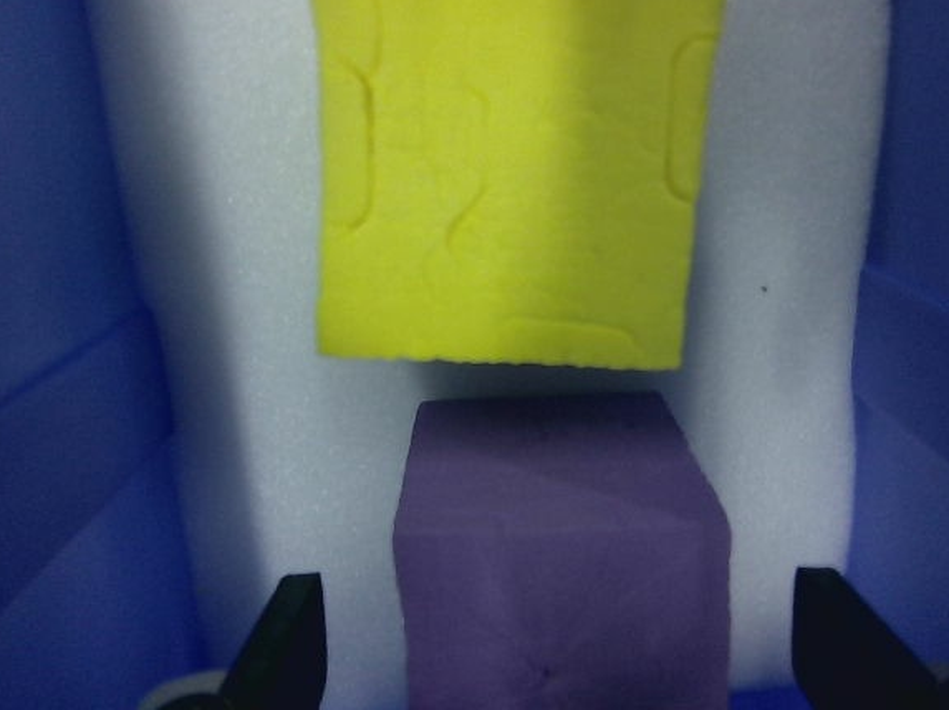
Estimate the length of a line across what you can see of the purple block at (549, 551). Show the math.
Actual span ~ 6.1 cm
Edges: (395, 551), (729, 551)
Span in the image = 729 - 395 = 334 px
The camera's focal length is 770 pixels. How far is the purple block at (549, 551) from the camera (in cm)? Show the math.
Distance from the camera = focal length * actual span / span in the image = 770 * 6.1 / 334 = 14.1 cm
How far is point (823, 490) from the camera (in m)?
0.198
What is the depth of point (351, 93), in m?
0.126
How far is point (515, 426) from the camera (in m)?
0.178
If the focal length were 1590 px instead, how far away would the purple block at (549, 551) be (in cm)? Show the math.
Distance from the camera = focal length * actual span / span in the image = 1590 * 6.1 / 334 = 29.0 cm
